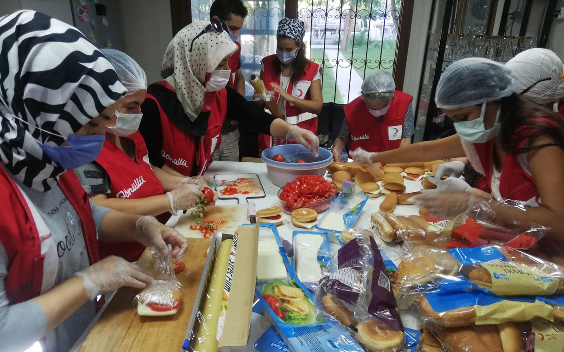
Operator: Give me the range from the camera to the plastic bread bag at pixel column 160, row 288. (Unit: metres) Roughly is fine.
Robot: 0.98m.
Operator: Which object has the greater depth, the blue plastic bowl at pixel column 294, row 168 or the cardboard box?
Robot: The blue plastic bowl.
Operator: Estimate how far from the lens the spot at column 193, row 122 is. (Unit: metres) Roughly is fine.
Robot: 1.82m.
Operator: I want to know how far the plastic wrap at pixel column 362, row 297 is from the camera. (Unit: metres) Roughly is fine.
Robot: 0.90m.
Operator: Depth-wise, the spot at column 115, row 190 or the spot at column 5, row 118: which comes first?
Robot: The spot at column 5, row 118.
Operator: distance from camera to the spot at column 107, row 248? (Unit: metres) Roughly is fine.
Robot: 1.34m.
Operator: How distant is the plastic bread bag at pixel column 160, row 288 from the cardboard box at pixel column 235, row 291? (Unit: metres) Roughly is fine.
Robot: 0.21m.
